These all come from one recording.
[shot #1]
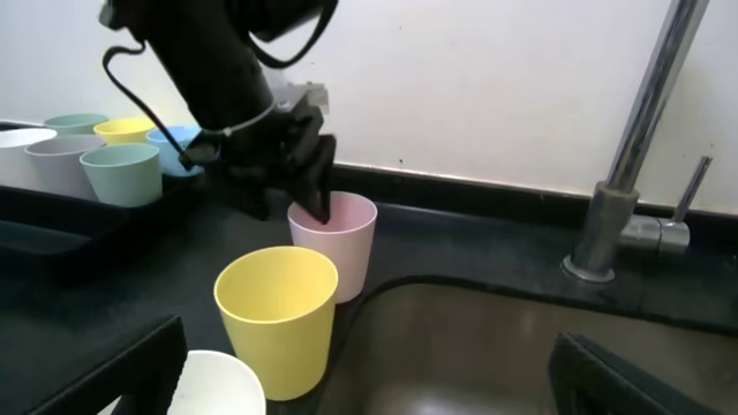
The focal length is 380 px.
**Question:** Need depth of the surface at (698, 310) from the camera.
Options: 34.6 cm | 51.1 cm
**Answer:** 34.6 cm

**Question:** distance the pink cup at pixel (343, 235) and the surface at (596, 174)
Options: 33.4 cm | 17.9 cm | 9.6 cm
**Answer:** 33.4 cm

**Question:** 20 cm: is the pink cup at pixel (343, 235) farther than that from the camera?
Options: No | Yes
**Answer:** Yes

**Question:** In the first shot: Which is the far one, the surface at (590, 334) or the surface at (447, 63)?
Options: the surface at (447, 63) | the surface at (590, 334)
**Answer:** the surface at (447, 63)

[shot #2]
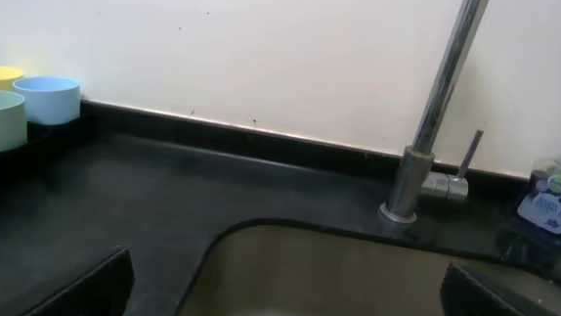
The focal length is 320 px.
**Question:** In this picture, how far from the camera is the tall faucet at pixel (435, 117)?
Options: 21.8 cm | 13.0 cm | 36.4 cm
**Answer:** 36.4 cm

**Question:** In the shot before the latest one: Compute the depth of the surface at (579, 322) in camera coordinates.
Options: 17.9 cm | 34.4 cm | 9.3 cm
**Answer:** 34.4 cm

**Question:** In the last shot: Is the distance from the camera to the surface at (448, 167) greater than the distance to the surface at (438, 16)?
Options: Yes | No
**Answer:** Yes

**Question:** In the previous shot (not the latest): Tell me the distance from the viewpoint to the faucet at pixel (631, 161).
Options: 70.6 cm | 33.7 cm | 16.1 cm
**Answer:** 33.7 cm

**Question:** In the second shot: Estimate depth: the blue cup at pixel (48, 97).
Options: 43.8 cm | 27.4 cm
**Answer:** 43.8 cm

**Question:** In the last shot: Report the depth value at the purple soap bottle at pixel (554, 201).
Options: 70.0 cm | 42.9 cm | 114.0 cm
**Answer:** 42.9 cm

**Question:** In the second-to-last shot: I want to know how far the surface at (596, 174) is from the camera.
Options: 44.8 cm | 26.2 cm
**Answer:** 44.8 cm

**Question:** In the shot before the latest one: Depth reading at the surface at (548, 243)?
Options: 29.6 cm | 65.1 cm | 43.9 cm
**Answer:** 43.9 cm

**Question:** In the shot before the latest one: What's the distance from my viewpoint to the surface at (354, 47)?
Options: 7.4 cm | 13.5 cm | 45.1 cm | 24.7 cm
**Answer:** 45.1 cm

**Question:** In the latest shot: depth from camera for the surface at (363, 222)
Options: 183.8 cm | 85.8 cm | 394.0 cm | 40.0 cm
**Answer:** 40.0 cm

